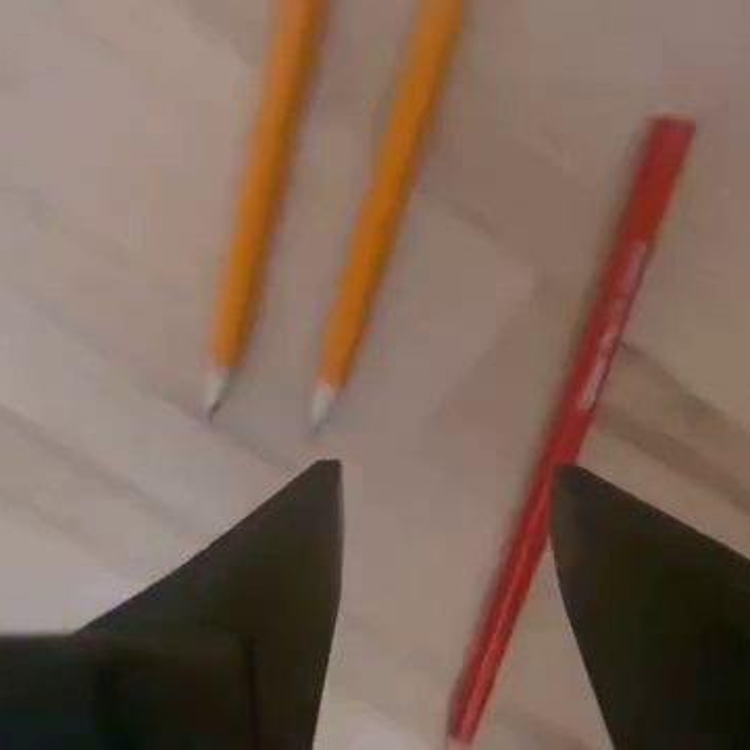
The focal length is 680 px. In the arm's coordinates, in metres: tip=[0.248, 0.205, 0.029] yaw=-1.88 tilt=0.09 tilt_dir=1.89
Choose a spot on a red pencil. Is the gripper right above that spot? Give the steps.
Red pencil: pixel (671, 132)
Spot straight below the gripper: (459, 398)
Error right in the image ≈ 0.035 m
Error up in the image ≈ 0.053 m
Image right, in the arm's axes = (cos(yaw), sin(yaw)) = (cos(-1.88), sin(-1.88)) = (-0.304, -0.953)
Image up, in the arm's axes = (-sin(yaw), cos(yaw)) = (0.953, -0.304)
Move = error right · image right + error up · image up = 0.035 · (-0.304, -0.953) + 0.053 · (0.953, -0.304) = (0.040, -0.049) m
Target = tip + move = (0.248, 0.205) + (0.040, -0.049) = (0.288, 0.156) m
Length of the move = √(0.040² + (-0.049)²) = 0.063 m
Lined up (within 0.02 m)? 0.063 ≥ 0.02, so no
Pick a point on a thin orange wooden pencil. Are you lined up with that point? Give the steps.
Thin orange wooden pencil: pixel (259, 190)
Spot straight below the gripper: (459, 398)
Error right in the image ≈ -0.039 m
Error up in the image ≈ 0.042 m
Image right, in the arm's axes = (cos(yaw), sin(yaw)) = (cos(-1.88), sin(-1.88)) = (-0.304, -0.953)
Image up, in the arm's axes = (-sin(yaw), cos(yaw)) = (0.953, -0.304)
Move = error right · image right + error up · image up = -0.039 · (-0.304, -0.953) + 0.042 · (0.953, -0.304) = (0.052, 0.024) m
Target = tip + move = (0.248, 0.205) + (0.052, 0.024) = (0.300, 0.229) m
Length of the move = √(0.052² + 0.024²) = 0.057 m
Lined up (within 0.02 m)? 0.057 ≥ 0.02, so no
